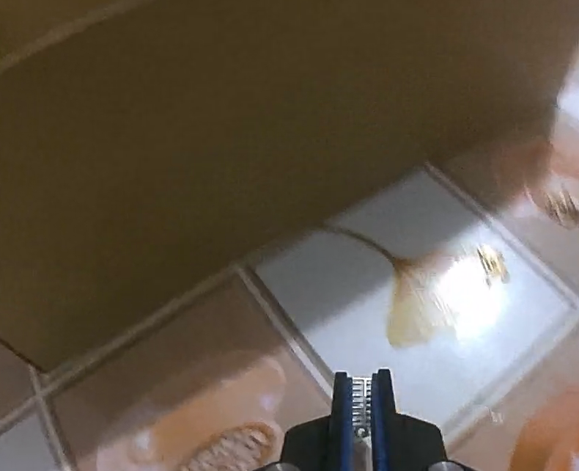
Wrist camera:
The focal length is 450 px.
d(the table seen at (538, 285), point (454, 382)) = 5.4 cm.
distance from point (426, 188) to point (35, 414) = 18.8 cm.
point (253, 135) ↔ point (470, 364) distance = 10.3 cm.
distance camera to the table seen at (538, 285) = 15.4 cm.
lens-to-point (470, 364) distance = 14.0 cm.
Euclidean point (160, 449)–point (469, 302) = 12.2 cm.
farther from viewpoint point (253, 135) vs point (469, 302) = Point (469, 302).
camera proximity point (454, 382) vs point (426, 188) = Point (454, 382).
